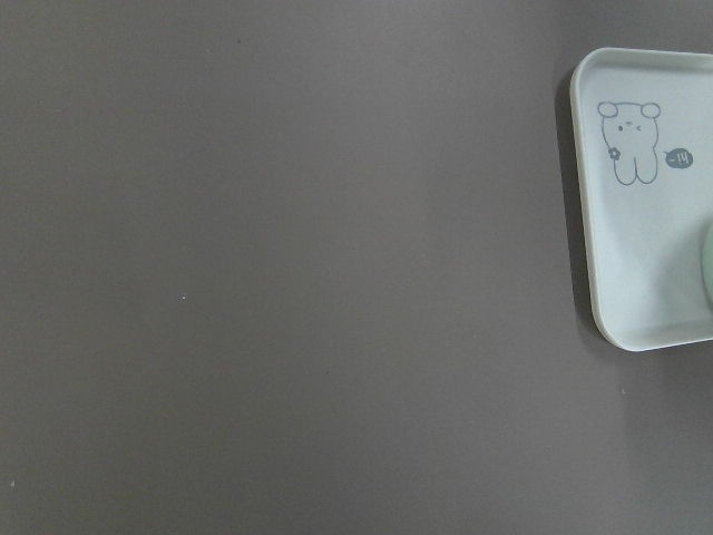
How far into the scene is the surface at <65, 490>, counting from the camera?
A) 14.6 centimeters
B) 27.0 centimeters
=> B) 27.0 centimeters
how far between the surface at <166, 223> and the surface at <577, 473>
A) 31.9 centimeters
B) 49.2 centimeters
=> A) 31.9 centimeters
Estimate the distance from the camera to the surface at <573, 71>.
A) 37.4 centimeters
B) 17.5 centimeters
=> A) 37.4 centimeters
How far is the surface at <577, 473> from where the picture was taken?
A) 36.2 centimeters
B) 11.3 centimeters
C) 16.7 centimeters
D) 24.6 centimeters
=> A) 36.2 centimeters
What distance separates the surface at <363, 181> from the surface at <330, 93>?
A) 16.2 centimeters
B) 5.8 centimeters
C) 9.7 centimeters
D) 27.0 centimeters
=> B) 5.8 centimeters
please estimate depth for the surface at <330, 93>
A) 32.2 centimeters
B) 22.4 centimeters
=> A) 32.2 centimeters
